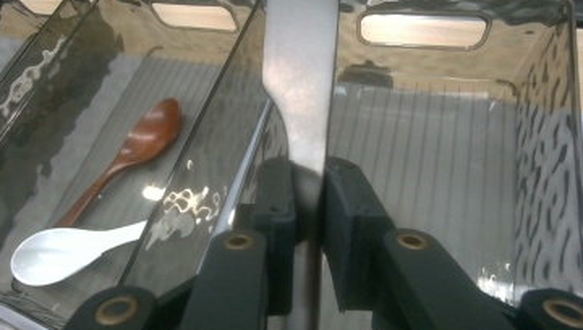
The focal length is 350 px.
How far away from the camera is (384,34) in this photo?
25.9 centimetres

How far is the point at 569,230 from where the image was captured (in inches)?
6.29

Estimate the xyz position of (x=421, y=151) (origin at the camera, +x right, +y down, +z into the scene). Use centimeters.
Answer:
(9.3, -1.0, 25.7)

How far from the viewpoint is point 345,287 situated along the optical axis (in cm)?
7.6

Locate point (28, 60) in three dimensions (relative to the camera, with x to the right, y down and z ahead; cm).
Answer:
(-21.9, -8.7, 27.9)

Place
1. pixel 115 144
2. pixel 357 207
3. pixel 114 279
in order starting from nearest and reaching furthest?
pixel 357 207, pixel 114 279, pixel 115 144

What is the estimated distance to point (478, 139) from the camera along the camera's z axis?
9.97 inches

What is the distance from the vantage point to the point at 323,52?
3.61 inches

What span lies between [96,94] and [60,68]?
3.8 cm

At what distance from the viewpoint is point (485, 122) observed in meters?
0.258

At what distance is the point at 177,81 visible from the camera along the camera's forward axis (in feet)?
1.083

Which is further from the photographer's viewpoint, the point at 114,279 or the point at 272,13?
the point at 114,279

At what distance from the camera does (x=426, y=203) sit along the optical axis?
0.789 feet

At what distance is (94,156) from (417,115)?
0.911 ft

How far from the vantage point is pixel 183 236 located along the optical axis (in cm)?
22.1

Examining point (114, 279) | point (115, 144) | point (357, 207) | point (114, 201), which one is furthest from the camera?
point (115, 144)

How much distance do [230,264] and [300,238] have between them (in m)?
0.034

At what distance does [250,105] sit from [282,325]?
7.94 inches

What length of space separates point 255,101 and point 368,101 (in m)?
0.090

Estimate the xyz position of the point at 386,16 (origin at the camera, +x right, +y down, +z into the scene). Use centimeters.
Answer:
(6.5, -10.2, 24.4)

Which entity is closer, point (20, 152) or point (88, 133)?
point (20, 152)

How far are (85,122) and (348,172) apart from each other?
0.303 m
